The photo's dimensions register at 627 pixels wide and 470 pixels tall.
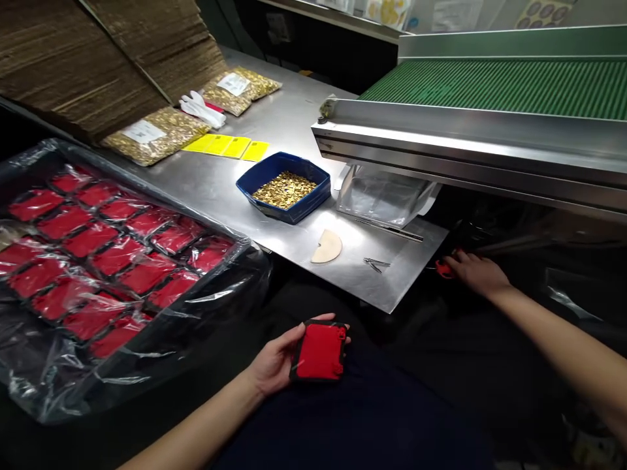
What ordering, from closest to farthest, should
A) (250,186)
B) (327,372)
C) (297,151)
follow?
(327,372) → (250,186) → (297,151)

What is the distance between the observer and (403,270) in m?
0.419

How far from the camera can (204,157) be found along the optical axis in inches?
23.14

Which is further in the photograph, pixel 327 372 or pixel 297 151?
pixel 297 151

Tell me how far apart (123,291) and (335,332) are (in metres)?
0.416

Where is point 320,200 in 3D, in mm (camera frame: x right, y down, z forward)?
(20, -108, 485)

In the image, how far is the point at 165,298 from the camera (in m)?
0.416

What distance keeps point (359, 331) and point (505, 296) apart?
0.975 ft

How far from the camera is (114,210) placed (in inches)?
19.61

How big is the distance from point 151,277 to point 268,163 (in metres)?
0.384

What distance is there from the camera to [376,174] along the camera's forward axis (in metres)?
0.504

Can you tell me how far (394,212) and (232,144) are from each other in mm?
495

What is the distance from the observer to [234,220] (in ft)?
1.670

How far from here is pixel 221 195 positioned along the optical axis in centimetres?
53.8

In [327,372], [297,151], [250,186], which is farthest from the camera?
[297,151]

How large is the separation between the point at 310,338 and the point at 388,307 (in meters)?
0.171

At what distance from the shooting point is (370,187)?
0.494 m

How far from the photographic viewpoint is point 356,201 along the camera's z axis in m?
0.483

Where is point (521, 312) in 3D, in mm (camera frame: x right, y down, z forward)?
(341, 168, 301)

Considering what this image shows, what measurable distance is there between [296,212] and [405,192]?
272mm

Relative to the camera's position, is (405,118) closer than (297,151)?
Yes

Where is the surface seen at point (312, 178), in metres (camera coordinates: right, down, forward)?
(0.000, -0.183, 0.504)

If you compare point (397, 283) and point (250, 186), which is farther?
point (250, 186)
